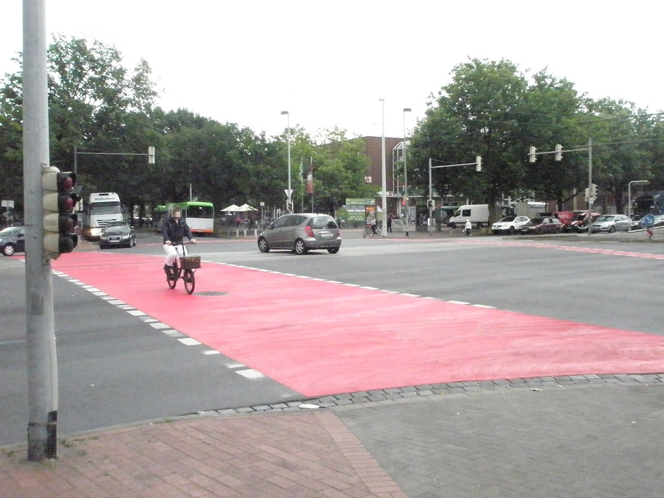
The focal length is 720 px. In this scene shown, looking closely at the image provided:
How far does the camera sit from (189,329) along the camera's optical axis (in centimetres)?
1075

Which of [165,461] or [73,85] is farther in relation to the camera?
[73,85]

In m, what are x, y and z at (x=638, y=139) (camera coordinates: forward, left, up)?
(76.70, -32.58, 11.66)

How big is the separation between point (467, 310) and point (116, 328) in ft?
19.6

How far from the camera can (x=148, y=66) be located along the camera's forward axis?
5393cm

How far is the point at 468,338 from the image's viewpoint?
32.8ft

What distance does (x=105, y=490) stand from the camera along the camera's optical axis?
4.37 metres

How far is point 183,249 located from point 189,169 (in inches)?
2122

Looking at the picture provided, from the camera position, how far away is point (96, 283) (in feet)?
58.7

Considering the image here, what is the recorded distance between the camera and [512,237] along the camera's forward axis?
51925mm

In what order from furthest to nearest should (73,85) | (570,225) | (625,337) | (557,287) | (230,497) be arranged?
(570,225) → (73,85) → (557,287) → (625,337) → (230,497)

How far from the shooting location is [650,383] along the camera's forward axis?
7452 mm

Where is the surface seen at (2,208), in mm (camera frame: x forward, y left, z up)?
(69586, 31680, 3924)

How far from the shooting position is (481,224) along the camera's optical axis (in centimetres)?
7692

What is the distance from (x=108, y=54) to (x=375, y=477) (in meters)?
52.9

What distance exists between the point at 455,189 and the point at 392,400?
57422 mm

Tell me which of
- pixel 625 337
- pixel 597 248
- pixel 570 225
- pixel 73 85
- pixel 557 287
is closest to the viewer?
pixel 625 337

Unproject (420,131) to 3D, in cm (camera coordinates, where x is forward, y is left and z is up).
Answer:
(6310, -773, 1028)

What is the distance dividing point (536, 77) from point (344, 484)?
70.7m

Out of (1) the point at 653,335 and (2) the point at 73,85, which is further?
(2) the point at 73,85

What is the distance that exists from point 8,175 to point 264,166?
69.6ft

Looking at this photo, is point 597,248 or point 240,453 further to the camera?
point 597,248

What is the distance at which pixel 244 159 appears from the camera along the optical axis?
6397 cm
